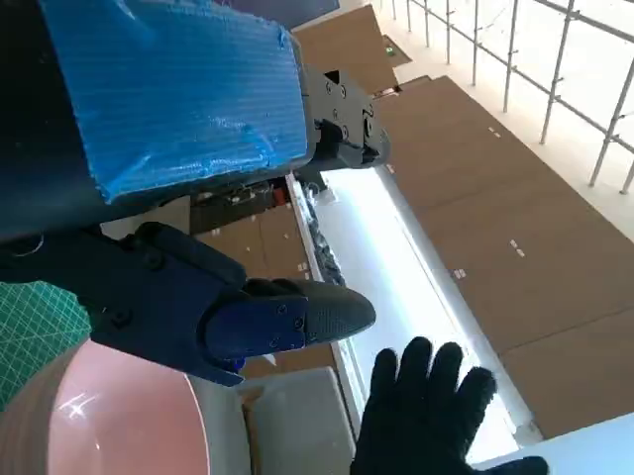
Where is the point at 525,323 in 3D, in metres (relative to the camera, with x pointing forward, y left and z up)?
(1.832, -0.996, -0.395)

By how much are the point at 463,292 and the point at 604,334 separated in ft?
2.043

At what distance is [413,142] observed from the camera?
2927mm

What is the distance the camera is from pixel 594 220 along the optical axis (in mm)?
2093

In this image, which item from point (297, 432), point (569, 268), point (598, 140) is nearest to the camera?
point (297, 432)

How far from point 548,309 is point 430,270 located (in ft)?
2.102

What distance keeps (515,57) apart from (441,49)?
106.8 cm

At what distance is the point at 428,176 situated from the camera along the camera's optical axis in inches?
104.37

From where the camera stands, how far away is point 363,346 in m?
2.235

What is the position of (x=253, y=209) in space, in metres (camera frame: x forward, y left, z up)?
(2.932, 0.472, 0.231)

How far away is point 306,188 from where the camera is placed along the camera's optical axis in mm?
3299

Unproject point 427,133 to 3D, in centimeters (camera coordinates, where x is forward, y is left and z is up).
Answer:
(295.3, -85.1, 81.5)

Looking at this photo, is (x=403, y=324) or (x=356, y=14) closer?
(x=403, y=324)

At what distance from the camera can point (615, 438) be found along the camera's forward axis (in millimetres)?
804

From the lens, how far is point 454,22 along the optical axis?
387.9 centimetres

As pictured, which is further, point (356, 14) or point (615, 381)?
point (356, 14)

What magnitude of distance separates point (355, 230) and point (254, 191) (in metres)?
0.871

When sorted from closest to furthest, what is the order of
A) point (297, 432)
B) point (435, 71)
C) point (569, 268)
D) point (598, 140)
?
point (297, 432) → point (569, 268) → point (598, 140) → point (435, 71)

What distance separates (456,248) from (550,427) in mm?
984

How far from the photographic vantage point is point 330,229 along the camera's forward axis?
293.6 cm

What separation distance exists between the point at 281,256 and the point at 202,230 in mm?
784

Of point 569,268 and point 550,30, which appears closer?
point 569,268

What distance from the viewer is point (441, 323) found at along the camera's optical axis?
7.203 feet
